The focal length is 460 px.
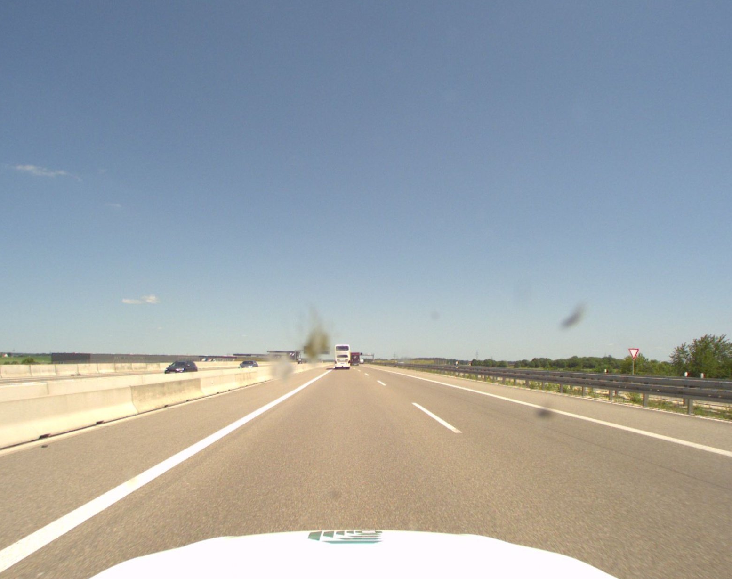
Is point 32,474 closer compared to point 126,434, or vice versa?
point 32,474

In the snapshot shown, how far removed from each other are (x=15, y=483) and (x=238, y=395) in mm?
14524

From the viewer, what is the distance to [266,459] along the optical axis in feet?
21.9

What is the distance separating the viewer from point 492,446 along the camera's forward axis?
7696mm

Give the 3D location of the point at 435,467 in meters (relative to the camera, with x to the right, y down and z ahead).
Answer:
(0.96, 2.46, 6.20)

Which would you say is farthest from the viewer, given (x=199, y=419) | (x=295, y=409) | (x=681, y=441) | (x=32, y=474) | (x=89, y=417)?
(x=295, y=409)

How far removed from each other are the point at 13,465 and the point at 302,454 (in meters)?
4.25

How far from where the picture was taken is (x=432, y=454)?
6.95m

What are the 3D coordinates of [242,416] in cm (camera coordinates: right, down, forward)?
(-342, 343, 1202)

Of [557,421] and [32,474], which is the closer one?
[32,474]

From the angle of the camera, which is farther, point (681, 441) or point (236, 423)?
point (236, 423)

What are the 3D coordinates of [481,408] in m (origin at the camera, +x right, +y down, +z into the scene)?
(3.49, 3.61, 13.83)

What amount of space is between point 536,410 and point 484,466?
7.96 meters

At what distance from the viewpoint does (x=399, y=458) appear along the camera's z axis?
22.1ft

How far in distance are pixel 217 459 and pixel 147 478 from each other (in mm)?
1344

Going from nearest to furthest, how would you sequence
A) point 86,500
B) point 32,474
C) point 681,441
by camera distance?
point 86,500
point 32,474
point 681,441

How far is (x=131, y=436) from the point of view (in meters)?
8.64

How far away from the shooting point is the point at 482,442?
803 cm

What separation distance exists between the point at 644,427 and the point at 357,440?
6.41 meters

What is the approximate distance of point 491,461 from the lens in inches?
255

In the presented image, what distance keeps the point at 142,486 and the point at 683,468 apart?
23.3ft

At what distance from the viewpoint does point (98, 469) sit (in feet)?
19.8

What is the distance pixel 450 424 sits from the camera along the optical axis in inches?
409
